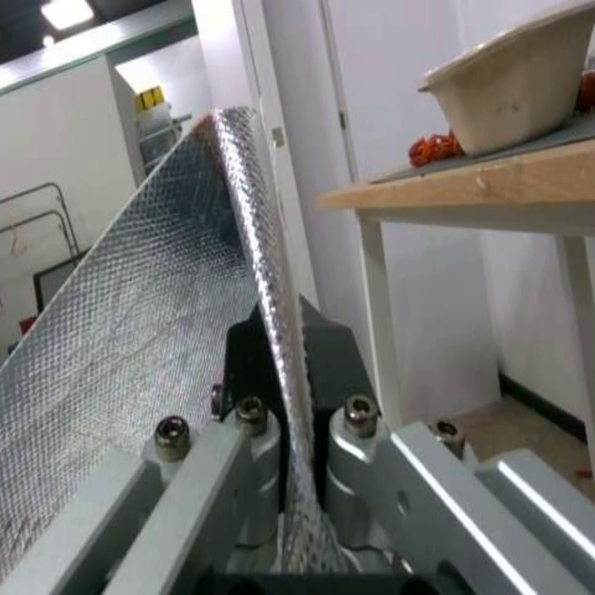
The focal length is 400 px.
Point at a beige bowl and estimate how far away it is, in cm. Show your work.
Position in the image: (507, 92)
Endpoints: (507, 31), (556, 126)
Apparent span = √((556 − 507)² + (126 − 31)²) = 107 px
Actual span ≈ 7.8 cm
Depth = focal length × actual span ÷ apparent span = 400 × 7.8 ÷ 107 = 29.2 cm
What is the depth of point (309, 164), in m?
1.259
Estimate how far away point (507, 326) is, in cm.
135.3
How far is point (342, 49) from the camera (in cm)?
121.0
